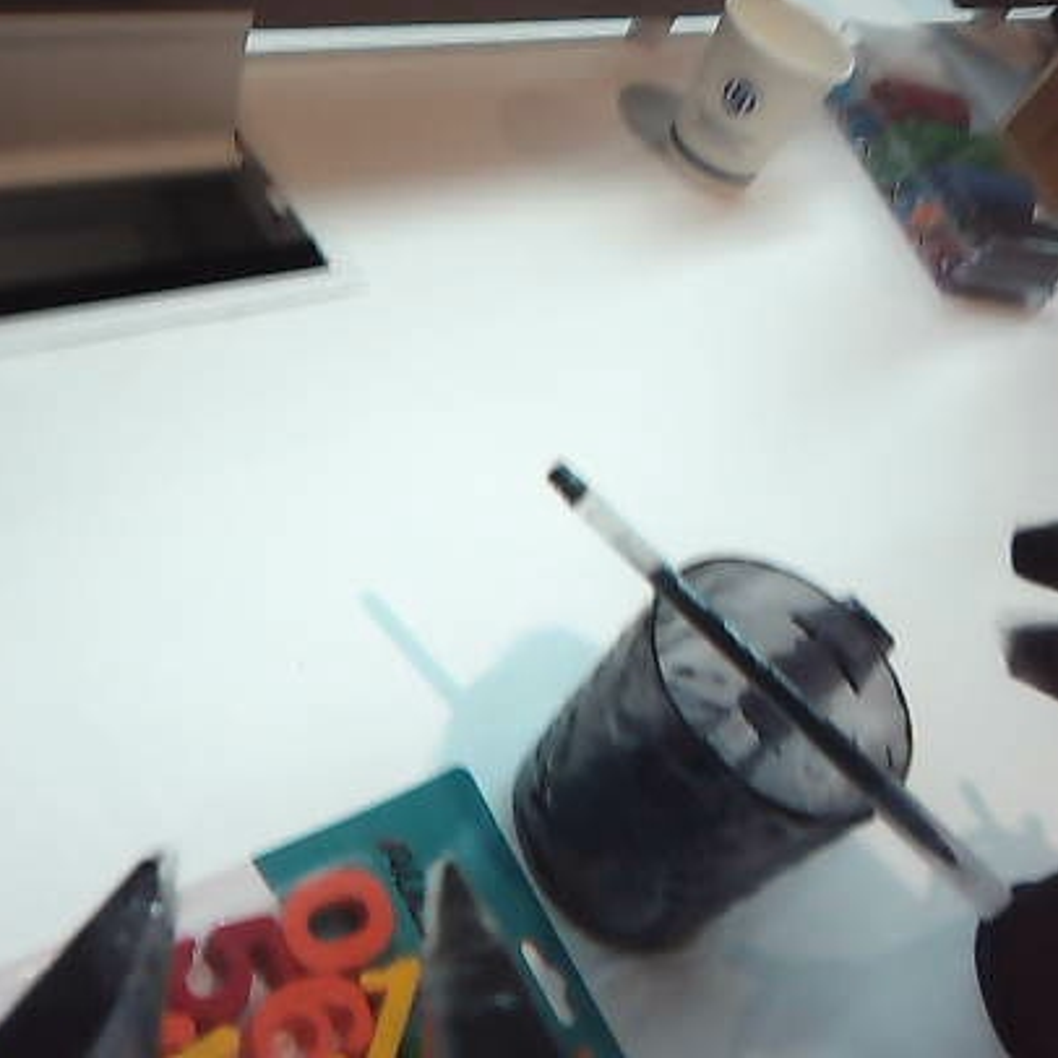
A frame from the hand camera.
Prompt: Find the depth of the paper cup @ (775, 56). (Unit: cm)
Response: 58.6 centimetres

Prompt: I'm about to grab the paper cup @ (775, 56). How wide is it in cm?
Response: 5.9 centimetres

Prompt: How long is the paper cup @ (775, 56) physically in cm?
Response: 9.6 centimetres

